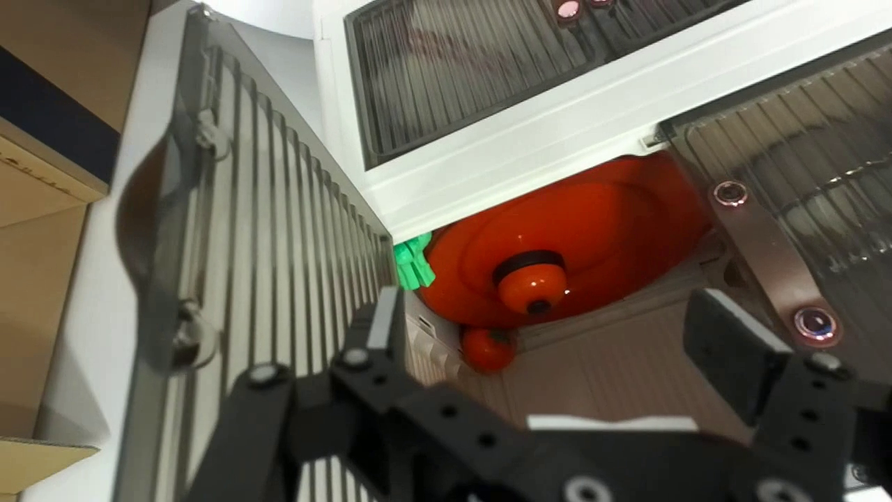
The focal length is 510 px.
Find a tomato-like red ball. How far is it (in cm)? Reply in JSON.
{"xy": [488, 348], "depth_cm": 54.9}
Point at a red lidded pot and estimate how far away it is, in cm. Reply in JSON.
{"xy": [606, 223], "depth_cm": 45.1}
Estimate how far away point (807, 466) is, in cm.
7.9
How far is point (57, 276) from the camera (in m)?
0.962
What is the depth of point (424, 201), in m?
0.374
